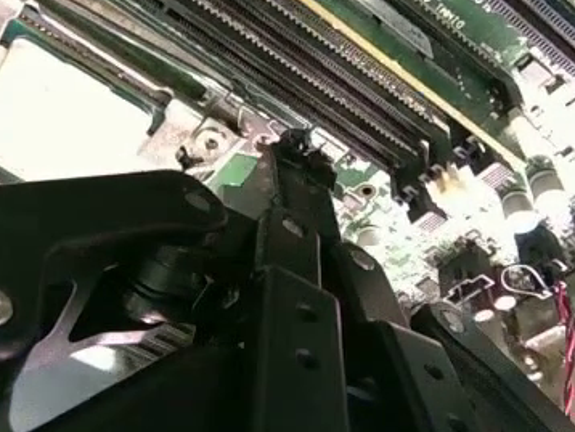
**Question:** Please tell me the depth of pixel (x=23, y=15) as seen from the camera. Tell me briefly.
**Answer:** The depth of pixel (x=23, y=15) is 5.6 in.

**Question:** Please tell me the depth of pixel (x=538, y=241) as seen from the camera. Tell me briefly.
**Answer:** The depth of pixel (x=538, y=241) is 7.2 in.

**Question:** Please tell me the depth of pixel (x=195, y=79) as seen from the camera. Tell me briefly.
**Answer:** The depth of pixel (x=195, y=79) is 6.1 in.

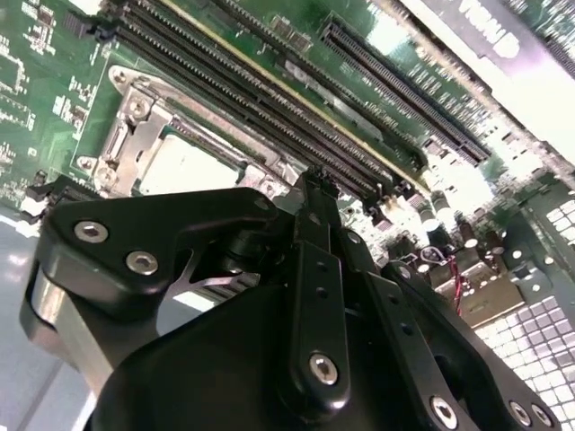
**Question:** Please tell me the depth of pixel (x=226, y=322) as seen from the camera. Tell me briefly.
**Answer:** The depth of pixel (x=226, y=322) is 2.8 in.

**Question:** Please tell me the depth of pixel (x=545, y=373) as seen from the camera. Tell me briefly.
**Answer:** The depth of pixel (x=545, y=373) is 6.0 in.

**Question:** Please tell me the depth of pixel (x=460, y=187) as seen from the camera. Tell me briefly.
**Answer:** The depth of pixel (x=460, y=187) is 6.9 in.

